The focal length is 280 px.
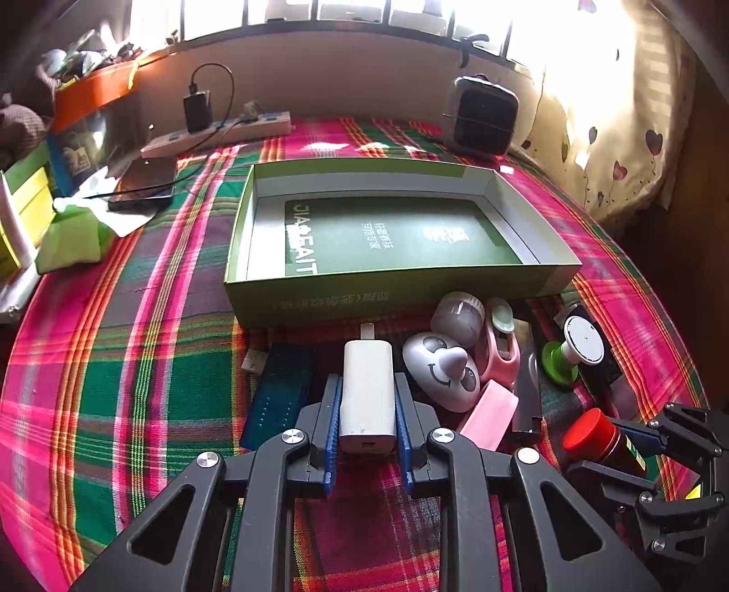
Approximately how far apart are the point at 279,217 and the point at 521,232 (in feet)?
0.723

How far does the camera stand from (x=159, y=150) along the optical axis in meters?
0.301

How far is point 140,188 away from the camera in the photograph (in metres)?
0.201

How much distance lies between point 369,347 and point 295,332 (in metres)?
0.053

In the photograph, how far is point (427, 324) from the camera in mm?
161

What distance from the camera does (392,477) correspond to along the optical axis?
4.22 inches

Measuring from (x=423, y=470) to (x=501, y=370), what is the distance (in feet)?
0.259

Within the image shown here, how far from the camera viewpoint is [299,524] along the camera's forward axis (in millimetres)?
90

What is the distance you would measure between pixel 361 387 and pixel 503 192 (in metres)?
0.253

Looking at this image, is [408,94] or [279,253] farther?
[408,94]

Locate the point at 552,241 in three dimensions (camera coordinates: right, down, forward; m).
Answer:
(0.161, -0.058, 0.196)

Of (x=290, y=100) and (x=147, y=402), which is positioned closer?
(x=147, y=402)

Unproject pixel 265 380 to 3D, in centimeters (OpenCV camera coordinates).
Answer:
(-4.3, 3.1, 11.5)

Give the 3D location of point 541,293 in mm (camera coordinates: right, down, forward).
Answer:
(137, -13, 186)

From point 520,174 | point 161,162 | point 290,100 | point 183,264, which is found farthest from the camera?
point 290,100

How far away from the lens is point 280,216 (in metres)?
0.212

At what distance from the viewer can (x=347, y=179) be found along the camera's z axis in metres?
0.235

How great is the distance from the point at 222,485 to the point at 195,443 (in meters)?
0.061

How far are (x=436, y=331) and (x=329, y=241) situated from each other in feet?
0.337

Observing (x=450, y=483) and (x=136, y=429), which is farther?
(x=136, y=429)

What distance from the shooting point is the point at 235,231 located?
145 millimetres

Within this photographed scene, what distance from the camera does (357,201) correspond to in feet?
0.774

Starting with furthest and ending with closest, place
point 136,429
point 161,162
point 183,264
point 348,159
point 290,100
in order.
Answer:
point 290,100 > point 161,162 > point 348,159 > point 183,264 > point 136,429
